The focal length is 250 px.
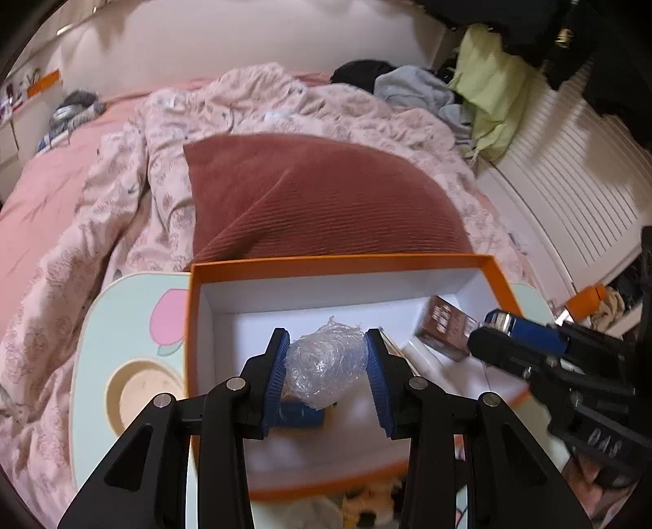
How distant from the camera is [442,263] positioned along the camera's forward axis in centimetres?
18.2

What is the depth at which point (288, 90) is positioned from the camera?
22.32 inches

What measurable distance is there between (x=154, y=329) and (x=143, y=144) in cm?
43.4

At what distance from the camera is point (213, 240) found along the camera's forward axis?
0.656 ft

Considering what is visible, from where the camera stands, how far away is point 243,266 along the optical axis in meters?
0.14

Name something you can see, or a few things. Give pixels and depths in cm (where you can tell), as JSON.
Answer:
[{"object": "tabletop", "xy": [94, 326]}, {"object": "brown packet", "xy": [446, 328], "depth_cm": 19.1}]

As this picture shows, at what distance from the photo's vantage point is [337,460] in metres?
0.14

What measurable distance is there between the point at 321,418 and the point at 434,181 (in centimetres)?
27.9

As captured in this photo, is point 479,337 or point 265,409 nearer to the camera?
point 265,409

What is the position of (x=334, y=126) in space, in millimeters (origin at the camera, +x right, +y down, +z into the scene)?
(19, -277, 417)

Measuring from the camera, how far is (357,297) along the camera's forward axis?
19.6 cm

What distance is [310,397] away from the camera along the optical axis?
99mm

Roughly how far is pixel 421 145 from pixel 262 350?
69.6 centimetres

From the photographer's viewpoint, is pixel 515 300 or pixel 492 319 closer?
pixel 492 319

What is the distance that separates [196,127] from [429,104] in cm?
81.8

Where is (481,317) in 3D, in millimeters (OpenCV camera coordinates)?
(151, 43, 204)

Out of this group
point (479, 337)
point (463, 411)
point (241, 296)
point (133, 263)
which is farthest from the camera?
point (133, 263)

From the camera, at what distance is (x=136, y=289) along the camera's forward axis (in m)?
0.18
